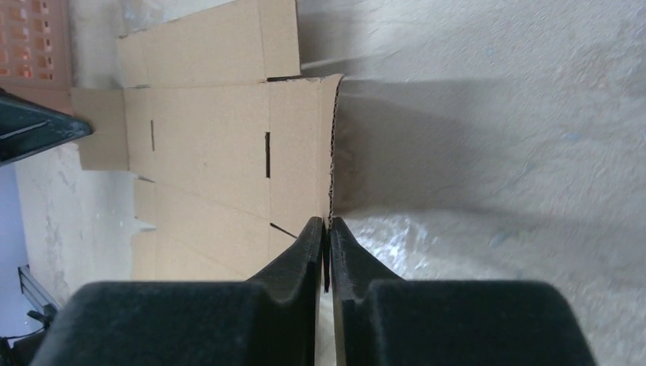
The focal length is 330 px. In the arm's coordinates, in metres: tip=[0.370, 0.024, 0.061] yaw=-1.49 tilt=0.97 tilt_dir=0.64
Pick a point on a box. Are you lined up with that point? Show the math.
Box: pixel (216, 123)
Spot straight below the gripper: (379, 207)
Offset right in the image ≈ -0.127 m
Offset up in the image ≈ 0.051 m
Image right, in the arm's axes = (cos(yaw), sin(yaw)) = (cos(-1.49), sin(-1.49)) = (0.081, -0.997)
Image up, in the arm's axes = (-sin(yaw), cos(yaw)) = (0.997, 0.081)
Move = offset right × image right + offset up × image up = -0.127 × (0.081, -0.997) + 0.051 × (0.997, 0.081) = (0.041, 0.131) m
Goal = tip + move = (0.370, 0.024) + (0.041, 0.131) = (0.411, 0.155) m
Length of the move = √(0.041² + 0.131²) = 0.137 m
Lined up (within 0.02 m)? 0.137 ≥ 0.02, so no
